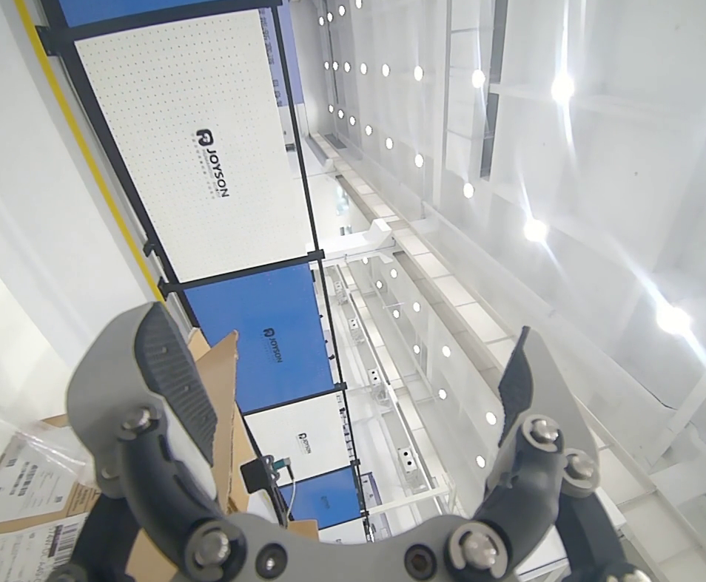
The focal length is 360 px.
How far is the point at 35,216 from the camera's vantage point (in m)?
1.37

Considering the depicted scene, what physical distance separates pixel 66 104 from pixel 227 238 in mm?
1114

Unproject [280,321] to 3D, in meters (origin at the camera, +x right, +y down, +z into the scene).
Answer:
(-0.602, 0.253, 2.958)

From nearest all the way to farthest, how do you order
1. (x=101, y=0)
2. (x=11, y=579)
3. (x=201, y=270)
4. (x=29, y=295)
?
(x=11, y=579) → (x=29, y=295) → (x=101, y=0) → (x=201, y=270)

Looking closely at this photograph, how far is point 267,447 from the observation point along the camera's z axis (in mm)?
3678

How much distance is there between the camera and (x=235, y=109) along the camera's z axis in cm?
208.5

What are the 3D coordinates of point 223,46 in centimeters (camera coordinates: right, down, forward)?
(-70.4, -132.2, 191.7)

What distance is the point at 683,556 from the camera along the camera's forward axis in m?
3.99

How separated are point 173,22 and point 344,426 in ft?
11.78

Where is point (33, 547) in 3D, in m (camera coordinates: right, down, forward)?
(-0.230, 0.183, 0.222)

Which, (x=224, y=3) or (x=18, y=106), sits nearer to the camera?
(x=18, y=106)

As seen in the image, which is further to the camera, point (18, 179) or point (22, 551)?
point (18, 179)

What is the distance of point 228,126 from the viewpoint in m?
2.12

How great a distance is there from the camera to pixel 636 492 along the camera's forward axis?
15.758ft

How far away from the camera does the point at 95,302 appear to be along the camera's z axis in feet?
5.43

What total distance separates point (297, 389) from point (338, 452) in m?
1.18

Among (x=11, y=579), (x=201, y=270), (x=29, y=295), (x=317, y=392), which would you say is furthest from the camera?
(x=317, y=392)

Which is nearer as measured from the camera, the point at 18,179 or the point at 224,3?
the point at 18,179

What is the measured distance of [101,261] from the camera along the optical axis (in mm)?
1792

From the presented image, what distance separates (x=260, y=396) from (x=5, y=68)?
2.82 meters

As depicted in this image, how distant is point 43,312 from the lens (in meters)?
1.29

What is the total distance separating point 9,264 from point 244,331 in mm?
1831

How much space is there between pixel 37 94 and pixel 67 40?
1.302 feet
